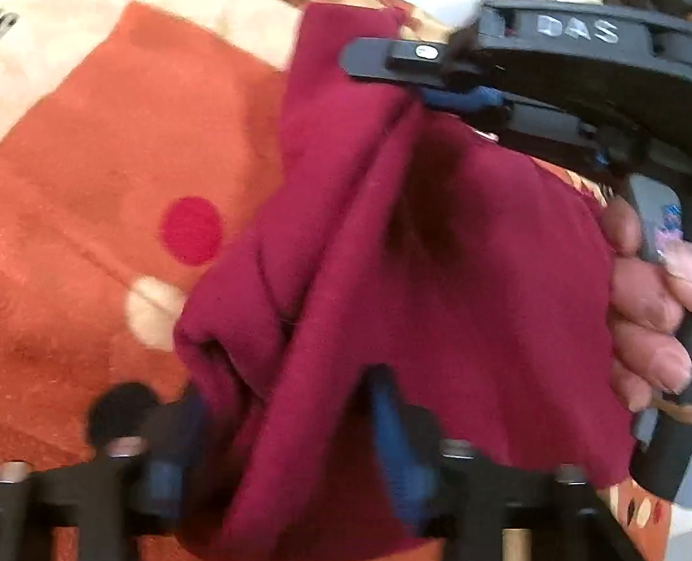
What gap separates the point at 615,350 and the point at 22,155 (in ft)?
0.794

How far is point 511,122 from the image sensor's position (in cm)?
16.3

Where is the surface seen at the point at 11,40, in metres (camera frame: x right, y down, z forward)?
(-0.164, -0.125, 0.118)

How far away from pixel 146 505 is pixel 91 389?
6.0cm

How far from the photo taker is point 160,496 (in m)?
0.064

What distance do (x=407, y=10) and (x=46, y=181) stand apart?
1.710ft

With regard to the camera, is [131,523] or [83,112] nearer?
[131,523]

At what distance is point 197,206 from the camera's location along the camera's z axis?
16.1 centimetres

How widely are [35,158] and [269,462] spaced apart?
141 mm

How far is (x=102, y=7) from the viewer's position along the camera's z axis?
15.5cm

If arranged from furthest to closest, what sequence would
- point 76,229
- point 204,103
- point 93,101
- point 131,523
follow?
point 204,103 > point 93,101 > point 76,229 > point 131,523

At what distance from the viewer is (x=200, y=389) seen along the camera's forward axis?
0.101 meters

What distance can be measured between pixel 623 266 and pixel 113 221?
18.7cm

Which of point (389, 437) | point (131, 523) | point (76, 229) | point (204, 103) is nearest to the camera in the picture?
point (131, 523)

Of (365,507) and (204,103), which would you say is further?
(204,103)

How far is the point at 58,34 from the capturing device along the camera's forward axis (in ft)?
0.451

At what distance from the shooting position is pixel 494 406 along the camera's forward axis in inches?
7.17

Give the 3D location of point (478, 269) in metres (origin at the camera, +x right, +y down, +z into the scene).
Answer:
(0.071, -0.006, 0.205)

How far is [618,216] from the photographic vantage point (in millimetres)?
112

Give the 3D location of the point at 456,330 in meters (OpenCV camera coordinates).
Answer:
(0.053, 0.024, 0.184)

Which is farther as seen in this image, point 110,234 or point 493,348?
point 493,348

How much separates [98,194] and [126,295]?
0.044 metres

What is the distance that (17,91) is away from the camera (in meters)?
0.114
